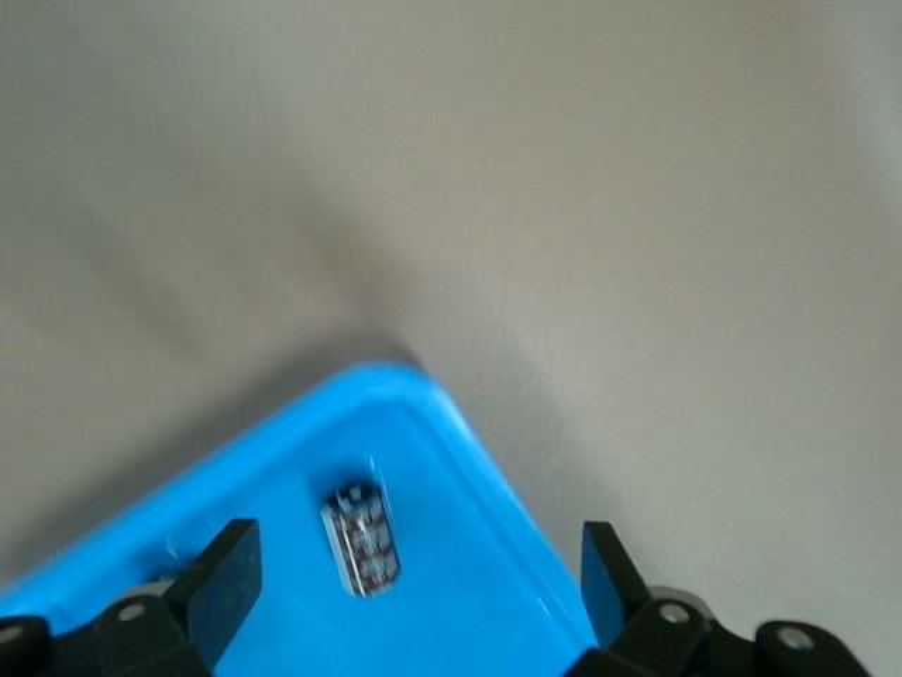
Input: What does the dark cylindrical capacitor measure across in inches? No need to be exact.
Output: 1
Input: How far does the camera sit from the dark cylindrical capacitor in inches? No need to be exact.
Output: 10
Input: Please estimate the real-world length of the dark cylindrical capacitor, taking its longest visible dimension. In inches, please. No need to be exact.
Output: 2
